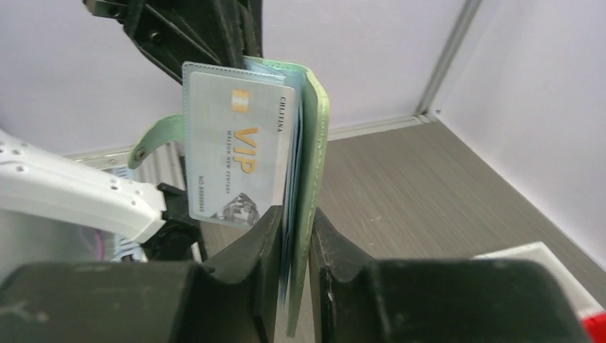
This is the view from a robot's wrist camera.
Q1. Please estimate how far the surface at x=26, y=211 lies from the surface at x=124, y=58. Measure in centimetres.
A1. Around 35.5 cm

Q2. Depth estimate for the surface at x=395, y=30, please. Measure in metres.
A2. Around 0.720 m

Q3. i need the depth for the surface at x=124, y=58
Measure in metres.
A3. Around 0.549 m

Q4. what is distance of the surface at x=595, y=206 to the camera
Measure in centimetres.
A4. Around 60.5 cm

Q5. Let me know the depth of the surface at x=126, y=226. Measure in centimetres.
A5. Around 36.2 cm

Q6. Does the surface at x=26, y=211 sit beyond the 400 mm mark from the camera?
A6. No

